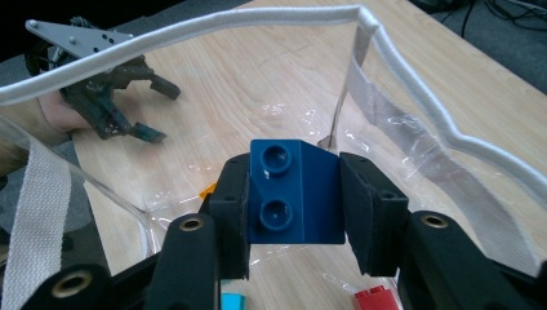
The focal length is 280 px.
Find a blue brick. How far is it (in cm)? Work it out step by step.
Position in the image: (294, 196)
Opposite edges: (296, 140), (296, 243)
Size in pixels = 243 − 140 = 103 px
Real size ≈ 3.0 cm
Depth = focal length × real size / size in pixels = 280 × 3.0 / 103 = 8.2 cm
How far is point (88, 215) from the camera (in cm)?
32.7
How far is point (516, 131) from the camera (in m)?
0.366
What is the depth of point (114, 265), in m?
0.299
